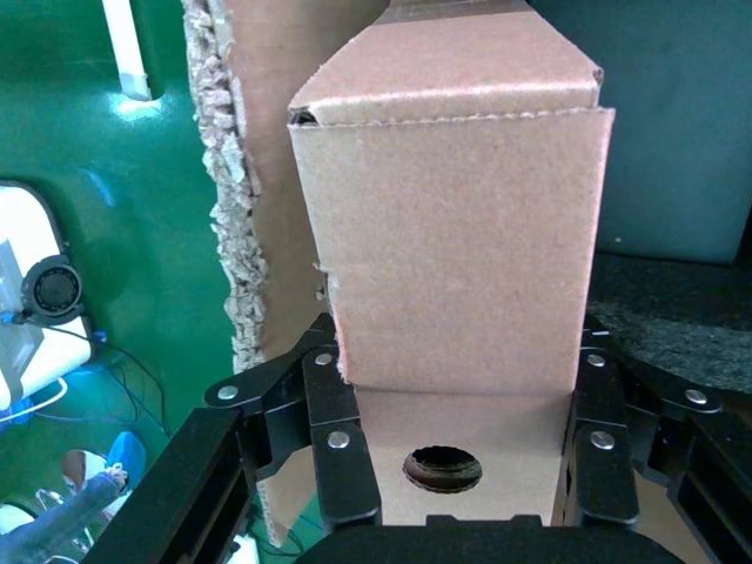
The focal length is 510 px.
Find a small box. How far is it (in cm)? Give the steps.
Location: (452, 247)
Edge pixels: (319, 262), (591, 262)
Apparent size = 591 - 319 = 272 px
Real size ≈ 5.5 cm
Depth = focal length × real size / apparent size = 510 × 5.5 / 272 = 10.3 cm
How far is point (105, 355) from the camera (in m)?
1.708
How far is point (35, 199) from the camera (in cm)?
136.9
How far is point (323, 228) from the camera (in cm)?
10.2
